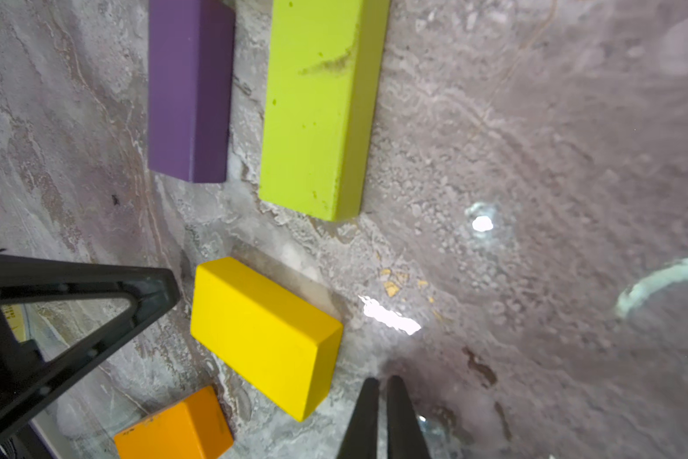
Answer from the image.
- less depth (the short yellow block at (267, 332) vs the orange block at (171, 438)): short yellow block
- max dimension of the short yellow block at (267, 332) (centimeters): 6.2
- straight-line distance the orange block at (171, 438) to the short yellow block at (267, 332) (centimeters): 9.4
